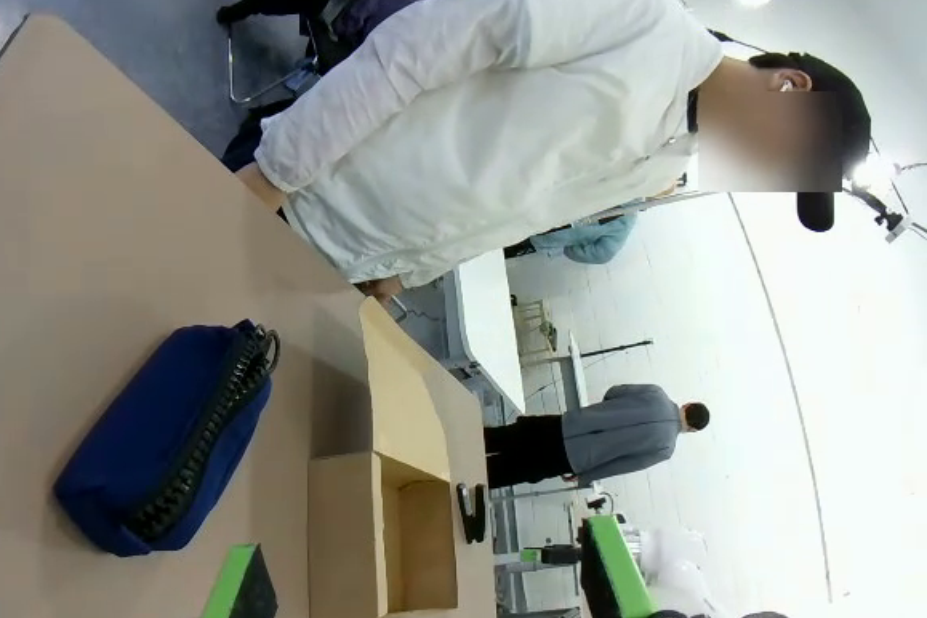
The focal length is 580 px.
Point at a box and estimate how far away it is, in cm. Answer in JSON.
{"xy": [343, 538], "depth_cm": 60.4}
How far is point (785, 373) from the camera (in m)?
3.90
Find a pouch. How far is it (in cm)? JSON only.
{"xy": [165, 442], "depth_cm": 35.7}
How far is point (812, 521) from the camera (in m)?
3.50
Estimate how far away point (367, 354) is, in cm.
67.2
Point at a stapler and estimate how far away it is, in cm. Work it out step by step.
Pixel: (469, 511)
Opposite edges: (471, 487), (471, 543)
Apparent size = 543 - 487 = 56 px
Physical size ≈ 11.2 cm
Depth = focal length × physical size / apparent size = 580 × 11.2 / 56 = 116.0 cm
